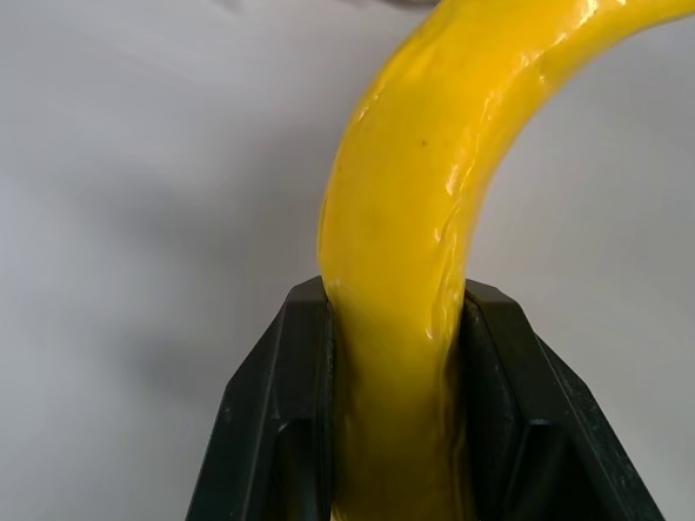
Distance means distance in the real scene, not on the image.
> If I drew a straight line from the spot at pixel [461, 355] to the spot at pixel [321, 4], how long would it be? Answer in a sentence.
Taking depth into account, the spot at pixel [461, 355] and the spot at pixel [321, 4] are 5.6 inches apart.
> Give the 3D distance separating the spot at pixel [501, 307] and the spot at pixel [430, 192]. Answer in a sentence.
The segment joining the spot at pixel [501, 307] and the spot at pixel [430, 192] has a length of 0.8 inches.
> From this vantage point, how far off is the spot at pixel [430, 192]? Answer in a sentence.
In camera coordinates, the spot at pixel [430, 192] has a depth of 2.8 inches.
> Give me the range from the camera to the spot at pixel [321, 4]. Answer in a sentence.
In camera coordinates, the spot at pixel [321, 4] has a depth of 6.4 inches.
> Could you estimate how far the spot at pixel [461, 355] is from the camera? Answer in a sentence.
In this image, the depth of the spot at pixel [461, 355] is roughly 2.9 inches.
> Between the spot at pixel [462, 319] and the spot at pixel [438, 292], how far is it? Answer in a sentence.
The straight-line distance between the spot at pixel [438, 292] and the spot at pixel [462, 319] is 0.3 inches.
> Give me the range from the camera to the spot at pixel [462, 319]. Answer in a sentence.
The depth of the spot at pixel [462, 319] is 2.9 inches.
